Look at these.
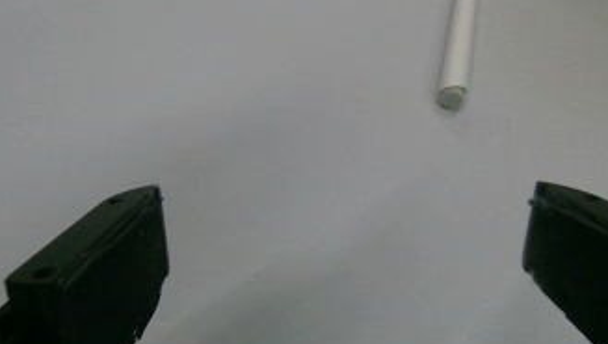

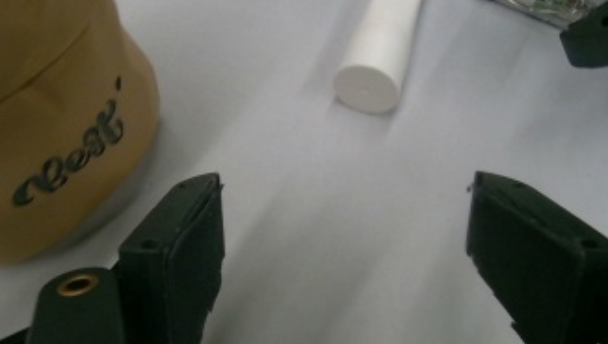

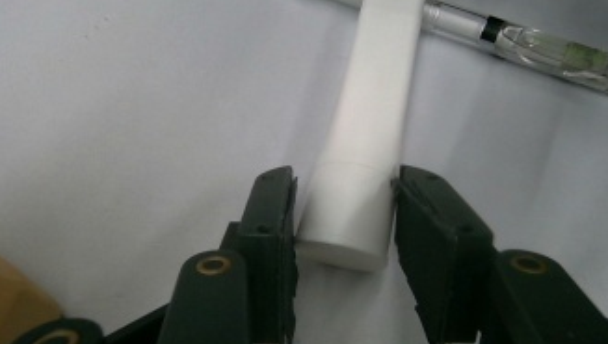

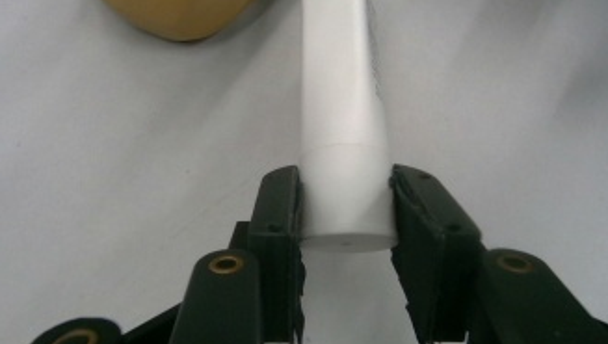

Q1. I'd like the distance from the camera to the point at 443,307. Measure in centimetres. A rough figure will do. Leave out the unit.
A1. 7

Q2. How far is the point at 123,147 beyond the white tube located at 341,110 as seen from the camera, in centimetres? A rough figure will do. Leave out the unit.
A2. 6

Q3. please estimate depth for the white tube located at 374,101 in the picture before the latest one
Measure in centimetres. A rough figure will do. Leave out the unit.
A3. 11

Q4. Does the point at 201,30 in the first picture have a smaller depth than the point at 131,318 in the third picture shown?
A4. No

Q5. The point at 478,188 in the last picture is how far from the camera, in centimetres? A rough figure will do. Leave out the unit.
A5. 15

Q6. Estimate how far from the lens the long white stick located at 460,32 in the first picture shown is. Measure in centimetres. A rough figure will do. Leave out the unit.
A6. 21

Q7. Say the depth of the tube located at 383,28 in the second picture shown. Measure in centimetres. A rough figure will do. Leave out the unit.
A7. 14

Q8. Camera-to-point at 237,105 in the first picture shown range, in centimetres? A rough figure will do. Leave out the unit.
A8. 18

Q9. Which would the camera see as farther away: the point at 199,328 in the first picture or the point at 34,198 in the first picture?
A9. point at 34,198 in the first picture

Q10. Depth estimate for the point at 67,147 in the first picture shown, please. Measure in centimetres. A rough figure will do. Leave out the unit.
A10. 16

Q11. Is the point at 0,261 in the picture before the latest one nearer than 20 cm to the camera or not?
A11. Yes

